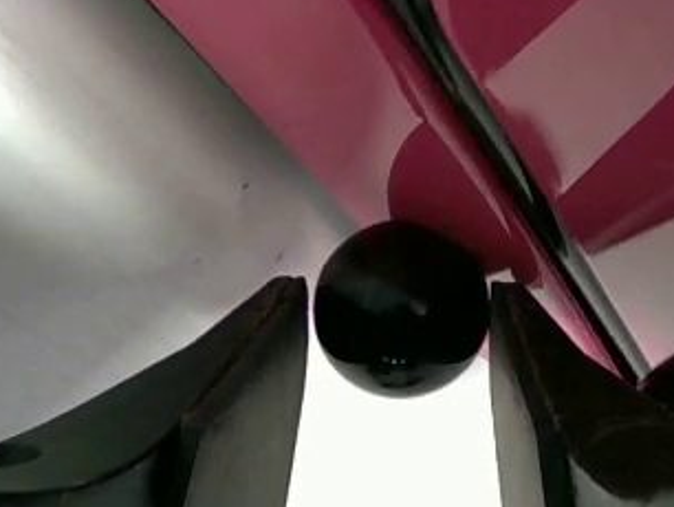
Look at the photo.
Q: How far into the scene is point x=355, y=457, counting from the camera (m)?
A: around 0.218 m
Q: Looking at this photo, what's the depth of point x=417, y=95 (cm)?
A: around 10.2 cm
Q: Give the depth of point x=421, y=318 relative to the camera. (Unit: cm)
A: around 13.4 cm
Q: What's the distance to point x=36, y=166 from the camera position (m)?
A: around 0.133 m
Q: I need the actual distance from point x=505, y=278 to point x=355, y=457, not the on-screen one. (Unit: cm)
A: around 9.5 cm
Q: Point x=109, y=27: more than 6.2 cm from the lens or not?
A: yes
